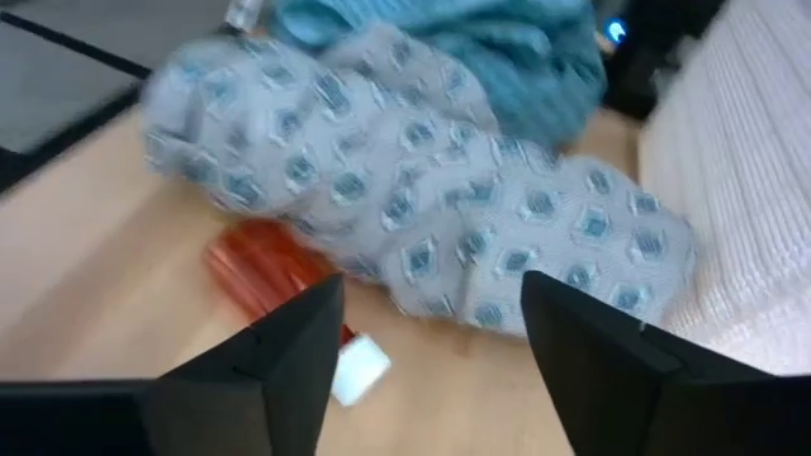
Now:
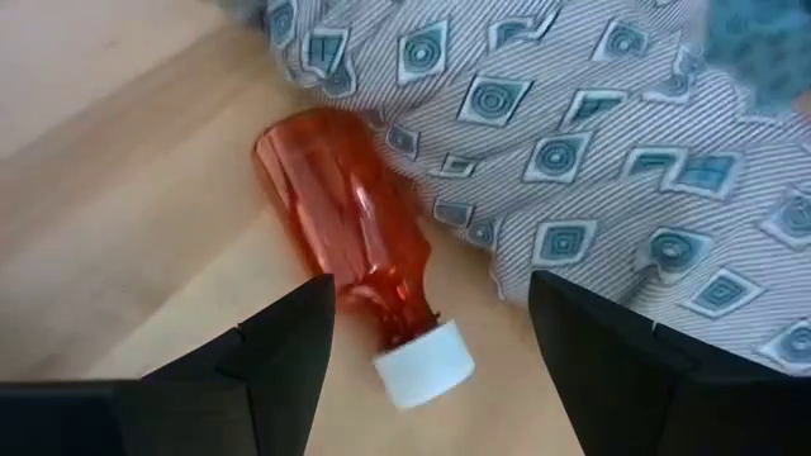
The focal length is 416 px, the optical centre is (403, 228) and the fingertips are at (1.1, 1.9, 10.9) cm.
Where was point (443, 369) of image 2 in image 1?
[366, 366]
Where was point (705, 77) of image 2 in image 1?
[472, 139]
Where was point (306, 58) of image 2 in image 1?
[226, 191]
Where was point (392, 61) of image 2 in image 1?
[283, 180]
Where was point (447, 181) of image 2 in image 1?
[341, 243]
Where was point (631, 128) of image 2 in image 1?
[434, 179]
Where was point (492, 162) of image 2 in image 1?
[362, 222]
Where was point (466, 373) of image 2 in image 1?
[383, 364]
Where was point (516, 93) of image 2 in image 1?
[362, 178]
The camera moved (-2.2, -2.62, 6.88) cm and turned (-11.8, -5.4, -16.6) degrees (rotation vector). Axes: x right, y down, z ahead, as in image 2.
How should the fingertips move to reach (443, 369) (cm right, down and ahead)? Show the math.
Same point in image 1: (366, 366)
Lens distortion: small
Corrected for the turn = (366, 366) rotated by (11.8, 5.4, 16.6) degrees = (382, 266)
Shift in y = 266 − 369 = -103 px
Pixels from centre = 266 − 228 = 38 px
Depth = (focal length × move down − pixels from centre × move ahead) ÷ shift = (416 × (-2.62) − 38 × 6.88) ÷ (-103) = (-1089.92 − 261.44) ÷ (-103) = -1351.36 ÷ (-103) = 13.1 cm
Right of the camera = (x − centre x) × depth ÷ focal length = (443 − 403) × 13.1 ÷ 416 = 1.3 cm
Down from the camera = (y − centre y) × depth ÷ focal length = (369 − 228) × 13.1 ÷ 416 = 4.4 cm
Offset = (right, down, depth) − fingertips = (1.3, 4.4, 13.1) − (1.1, 1.9, 10.9) = (0.2, 2.5, 2.2) cm
Would the fingertips close on that exact spot? no
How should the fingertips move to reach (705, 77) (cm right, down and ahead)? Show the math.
Same point in image 1: (472, 139)
Lens distortion: small
Corrected for the turn = (472, 139) rotated by (11.8, 5.4, 16.6) degrees = (556, 74)
Shift in x = 556 − 705 = -149 px
Pixels from centre = 556 − 403 = 153 px
Depth = (focal length × move right − pixels from centre × move ahead) ÷ shift = (416 × (-2.2) − 153 × 6.88) ÷ (-149) = (-915.2 − 1052.64) ÷ (-149) = -1967.84 ÷ (-149) = 13.2 cm
Right of the camera ≈ 9.7 cm
Down from the camera ≈ -4.9 cm
Offset = (right, down, depth) − fingertips = (9.7, -4.9, 13.2) − (1.1, 1.9, 10.9) = (8.6, -6.8, 2.3) cm
Would the fingertips close on that exact spot? no
